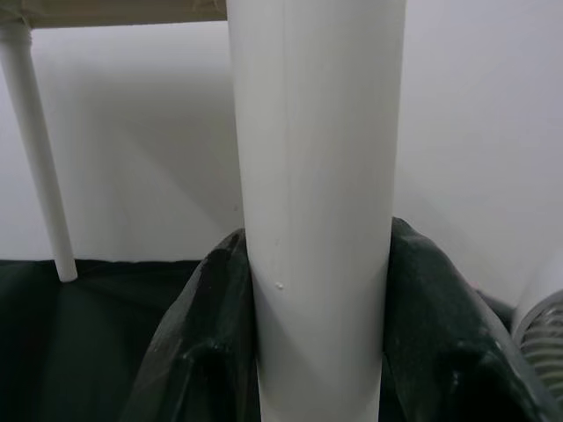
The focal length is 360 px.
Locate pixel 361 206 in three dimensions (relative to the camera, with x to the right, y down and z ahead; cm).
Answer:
(1.5, 0.0, 6.6)

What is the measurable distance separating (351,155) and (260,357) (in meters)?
0.049

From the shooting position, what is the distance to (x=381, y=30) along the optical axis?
62mm

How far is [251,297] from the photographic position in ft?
0.250

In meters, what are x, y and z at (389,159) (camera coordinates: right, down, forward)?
(0.021, -0.009, 0.068)

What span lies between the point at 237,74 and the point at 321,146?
0.073 feet

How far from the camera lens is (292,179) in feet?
0.215

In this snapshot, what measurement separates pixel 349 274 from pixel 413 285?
12 mm

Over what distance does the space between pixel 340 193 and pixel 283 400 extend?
0.049 m

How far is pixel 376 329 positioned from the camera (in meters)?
0.078

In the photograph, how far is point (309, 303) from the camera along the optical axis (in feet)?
0.233

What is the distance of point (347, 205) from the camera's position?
66 mm

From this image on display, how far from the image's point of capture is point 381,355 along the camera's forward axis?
83 millimetres

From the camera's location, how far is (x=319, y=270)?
0.225ft

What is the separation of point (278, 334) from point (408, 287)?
0.094 feet

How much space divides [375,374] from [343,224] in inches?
1.60

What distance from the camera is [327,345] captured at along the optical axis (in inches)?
2.87

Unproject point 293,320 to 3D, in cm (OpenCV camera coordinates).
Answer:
(0.3, 2.4, 7.3)
